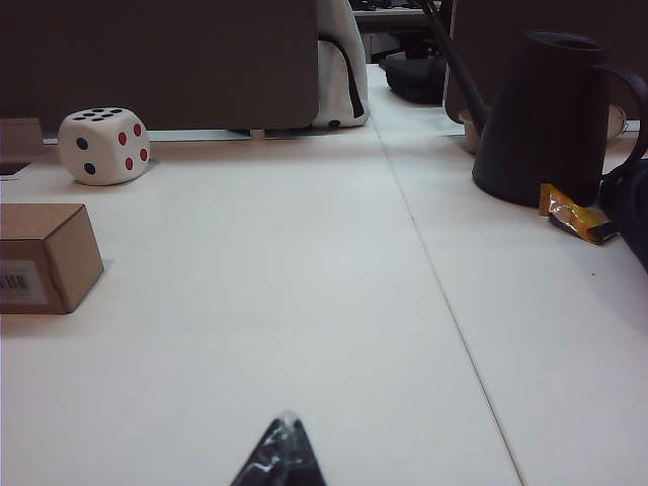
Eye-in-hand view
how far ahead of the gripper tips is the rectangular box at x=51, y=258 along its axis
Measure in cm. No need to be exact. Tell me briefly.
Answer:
22 cm in the pointing direction.
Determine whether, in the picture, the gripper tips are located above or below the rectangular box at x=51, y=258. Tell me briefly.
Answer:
In the picture, the gripper tips are below the rectangular box at x=51, y=258.
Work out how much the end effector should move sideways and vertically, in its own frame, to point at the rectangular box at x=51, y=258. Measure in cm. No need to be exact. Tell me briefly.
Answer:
Go 20 cm left and 11 cm down.
